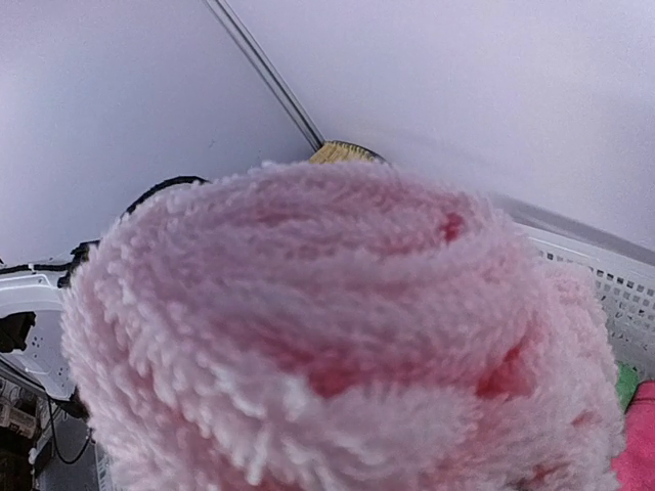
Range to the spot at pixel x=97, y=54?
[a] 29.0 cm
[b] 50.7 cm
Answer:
[b] 50.7 cm
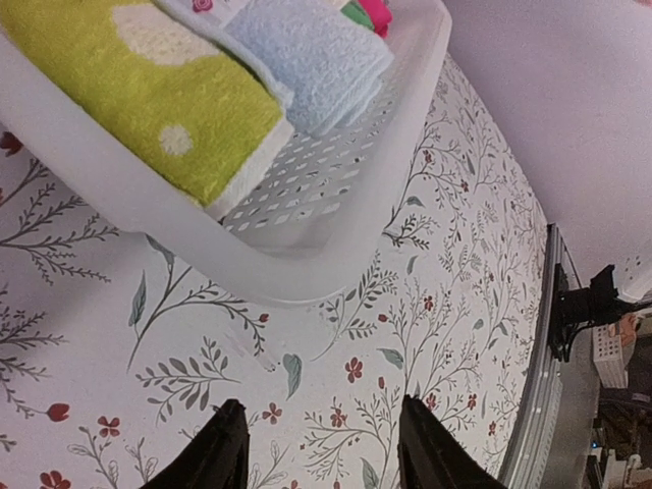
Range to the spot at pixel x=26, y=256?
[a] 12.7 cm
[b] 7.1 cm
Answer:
[a] 12.7 cm
